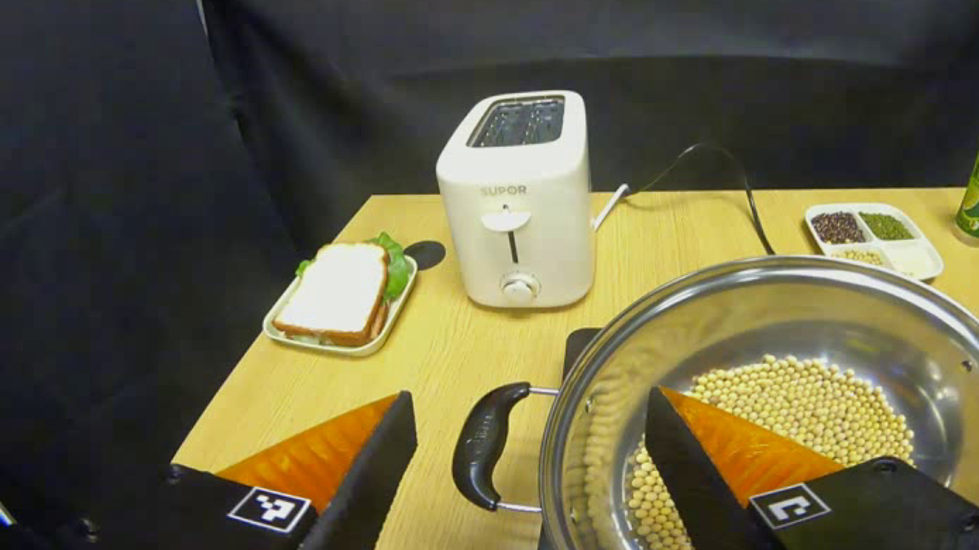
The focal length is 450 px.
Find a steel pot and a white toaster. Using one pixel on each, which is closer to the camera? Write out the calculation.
Steel pot: pixel (882, 332), depth ≈ 21.5 cm
White toaster: pixel (517, 198), depth ≈ 34.3 cm
Depths: 21.5 < 34.3
Closer to the camera: steel pot
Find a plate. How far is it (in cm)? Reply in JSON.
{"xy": [350, 351], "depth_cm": 35.1}
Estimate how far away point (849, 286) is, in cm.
22.2
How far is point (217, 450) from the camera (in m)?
0.250
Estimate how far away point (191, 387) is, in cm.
50.8
